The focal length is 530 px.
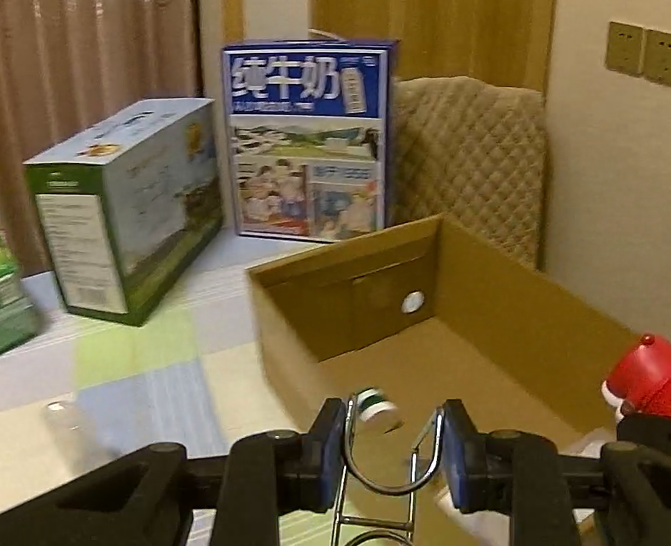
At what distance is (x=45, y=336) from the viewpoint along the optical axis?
59.3 cm

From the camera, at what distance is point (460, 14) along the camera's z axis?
821 mm

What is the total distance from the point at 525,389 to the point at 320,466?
44.0 centimetres

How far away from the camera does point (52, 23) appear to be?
3.928 ft

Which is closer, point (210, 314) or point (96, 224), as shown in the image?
point (96, 224)

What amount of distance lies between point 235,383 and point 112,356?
15.7cm

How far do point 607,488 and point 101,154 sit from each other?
1.862ft

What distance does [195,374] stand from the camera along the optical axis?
54.2cm

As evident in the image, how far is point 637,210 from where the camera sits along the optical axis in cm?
86.2

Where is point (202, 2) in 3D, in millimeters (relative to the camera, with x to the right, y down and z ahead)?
(-381, -734, 1297)

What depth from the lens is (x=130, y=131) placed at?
60.3 cm

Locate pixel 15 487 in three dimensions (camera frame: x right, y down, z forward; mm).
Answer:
(-305, 194, 403)

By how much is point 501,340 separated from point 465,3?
614 millimetres

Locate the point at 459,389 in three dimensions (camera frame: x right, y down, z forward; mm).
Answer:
(121, 114, 507)

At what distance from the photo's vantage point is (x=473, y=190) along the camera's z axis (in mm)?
917

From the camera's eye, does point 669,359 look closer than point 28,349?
Yes

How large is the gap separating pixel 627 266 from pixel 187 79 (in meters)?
1.260

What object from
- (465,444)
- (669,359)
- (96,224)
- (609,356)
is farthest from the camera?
(96,224)

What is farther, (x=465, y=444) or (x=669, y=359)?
(x=669, y=359)

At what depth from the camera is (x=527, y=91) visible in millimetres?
900

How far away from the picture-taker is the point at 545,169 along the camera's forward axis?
1048 mm

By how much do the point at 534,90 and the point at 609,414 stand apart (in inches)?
27.87

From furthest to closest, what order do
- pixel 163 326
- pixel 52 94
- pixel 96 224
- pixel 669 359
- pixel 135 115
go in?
pixel 52 94 > pixel 135 115 > pixel 163 326 > pixel 96 224 > pixel 669 359
